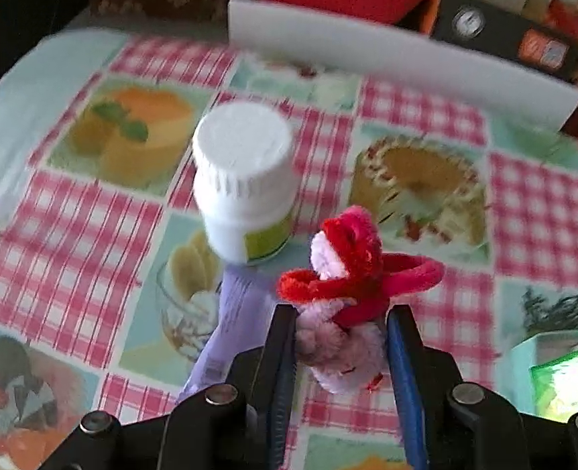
Depth to the point at (369, 188), please. Report lengths in m. A rough figure will do. Number only.
0.31
What's the spatial distance between the point at (146, 395) and the counter at (25, 235) (m)? A rough figure will do. Number only.
0.15
Give me the range from the camera to the point at (300, 419). Report lengths in m. A rough figure will do. Number only.
0.23
